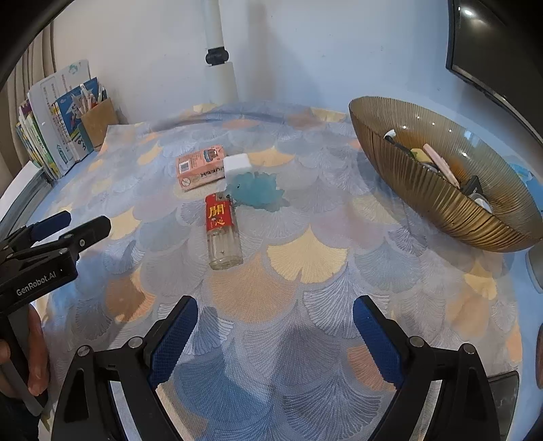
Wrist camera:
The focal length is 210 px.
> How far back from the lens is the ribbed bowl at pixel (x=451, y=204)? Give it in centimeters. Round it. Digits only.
10
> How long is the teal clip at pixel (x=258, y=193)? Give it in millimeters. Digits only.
52
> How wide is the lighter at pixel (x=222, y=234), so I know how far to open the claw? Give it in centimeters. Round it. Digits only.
2
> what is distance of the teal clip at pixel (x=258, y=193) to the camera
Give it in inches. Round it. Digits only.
7
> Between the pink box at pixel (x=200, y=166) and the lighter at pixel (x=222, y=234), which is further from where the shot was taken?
pink box
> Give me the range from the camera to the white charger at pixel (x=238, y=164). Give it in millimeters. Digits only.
183
